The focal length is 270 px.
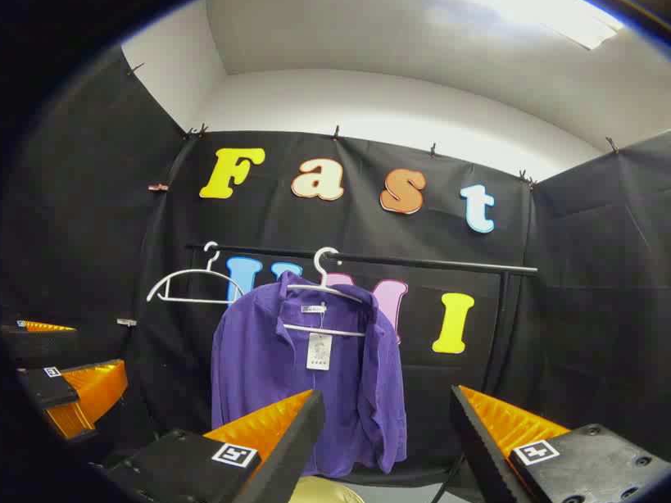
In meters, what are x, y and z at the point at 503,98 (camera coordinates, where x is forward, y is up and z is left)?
(1.650, 1.661, -1.411)

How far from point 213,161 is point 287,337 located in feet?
3.594

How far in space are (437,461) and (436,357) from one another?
2.419 feet

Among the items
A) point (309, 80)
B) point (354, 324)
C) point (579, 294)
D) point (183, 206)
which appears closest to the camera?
point (354, 324)

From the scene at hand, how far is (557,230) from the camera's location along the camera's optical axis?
0.913 metres

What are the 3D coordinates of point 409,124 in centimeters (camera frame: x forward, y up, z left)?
(144.5, 92.6, -42.3)

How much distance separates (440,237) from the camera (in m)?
1.083

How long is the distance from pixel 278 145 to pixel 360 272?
79.8cm

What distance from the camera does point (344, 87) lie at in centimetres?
148.4

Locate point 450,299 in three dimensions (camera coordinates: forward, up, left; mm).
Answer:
(1036, -234, -493)

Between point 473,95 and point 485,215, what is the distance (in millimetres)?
1460

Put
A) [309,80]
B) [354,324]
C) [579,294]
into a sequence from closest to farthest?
1. [354,324]
2. [579,294]
3. [309,80]

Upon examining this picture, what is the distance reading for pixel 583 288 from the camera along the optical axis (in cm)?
67.9

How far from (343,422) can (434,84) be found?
7.926ft

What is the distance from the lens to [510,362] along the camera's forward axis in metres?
0.947

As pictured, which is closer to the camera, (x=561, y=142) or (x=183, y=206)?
(x=183, y=206)

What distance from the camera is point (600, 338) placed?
517mm

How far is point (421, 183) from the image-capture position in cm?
114.3

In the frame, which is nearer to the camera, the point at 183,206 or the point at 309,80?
the point at 183,206

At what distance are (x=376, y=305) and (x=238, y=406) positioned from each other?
376mm

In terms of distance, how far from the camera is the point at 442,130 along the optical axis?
4.754 ft

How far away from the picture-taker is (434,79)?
1.718 metres

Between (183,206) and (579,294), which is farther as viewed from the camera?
(183,206)
